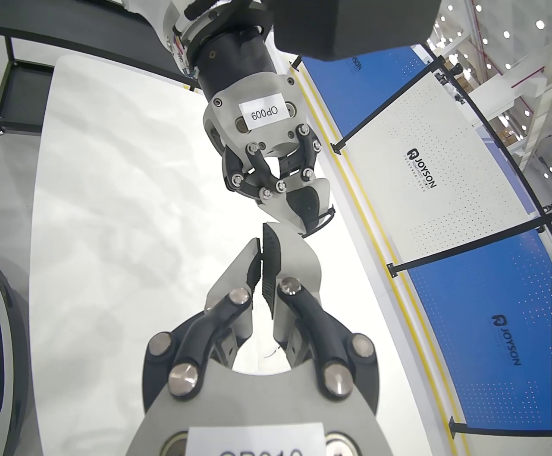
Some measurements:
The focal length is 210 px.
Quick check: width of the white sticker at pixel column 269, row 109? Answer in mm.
18
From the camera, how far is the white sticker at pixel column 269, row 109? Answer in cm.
14.6
